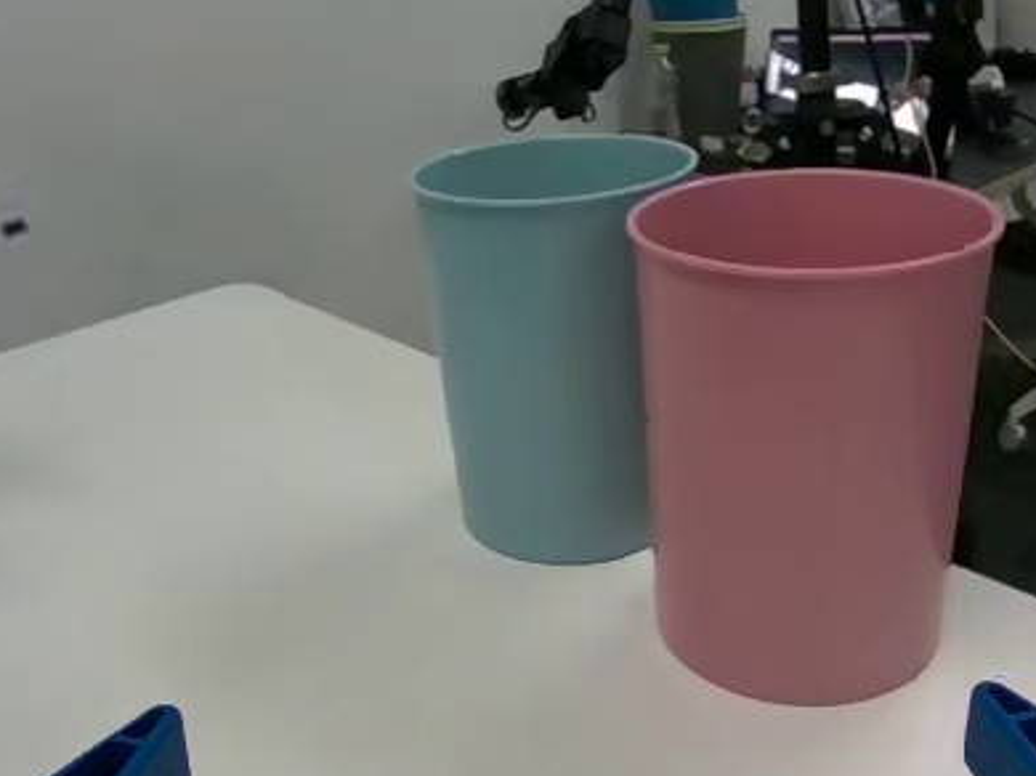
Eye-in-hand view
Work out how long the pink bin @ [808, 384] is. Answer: 0.266 metres.
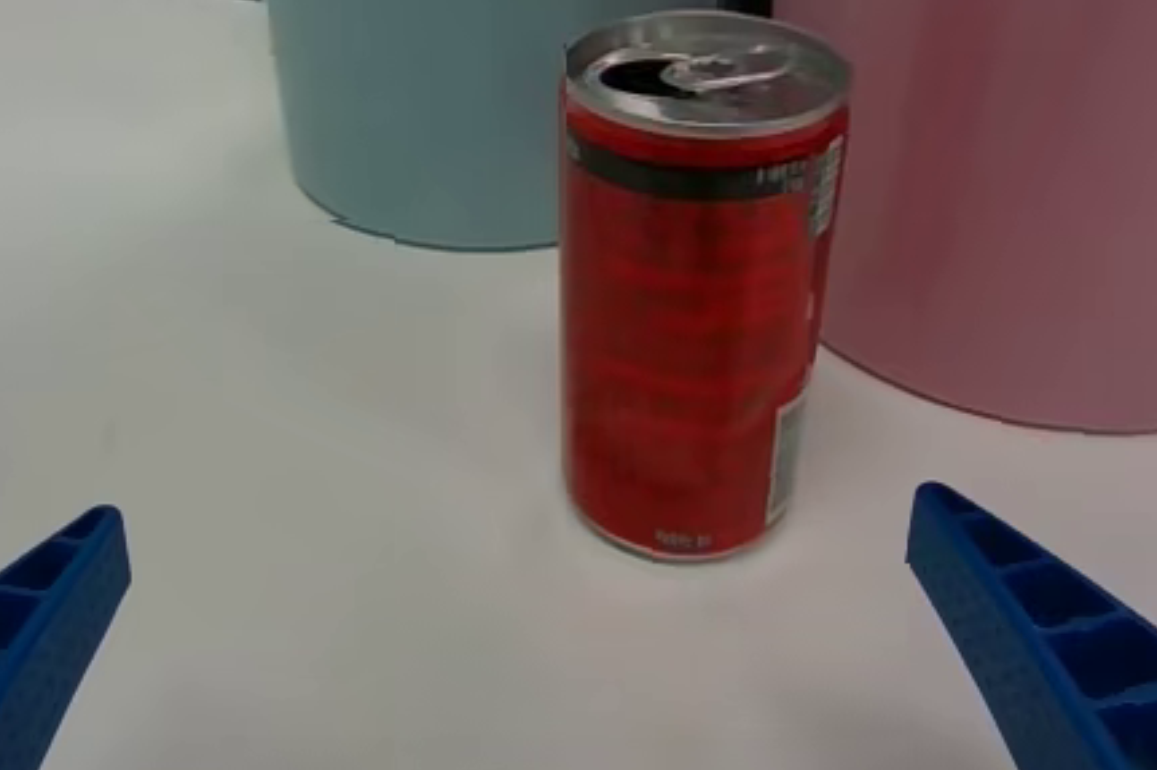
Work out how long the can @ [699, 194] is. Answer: 0.110 metres.
